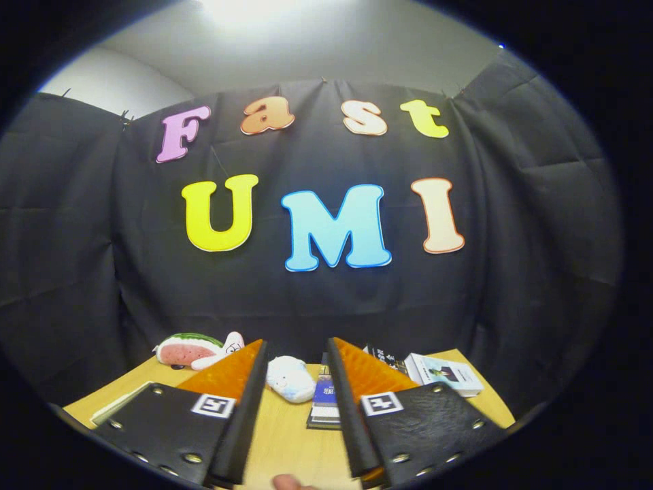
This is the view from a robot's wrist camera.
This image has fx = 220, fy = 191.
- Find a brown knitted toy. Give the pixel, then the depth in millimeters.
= no brown knitted toy in this image
- Do you have the white plush toy in sight? Yes or no?
= yes
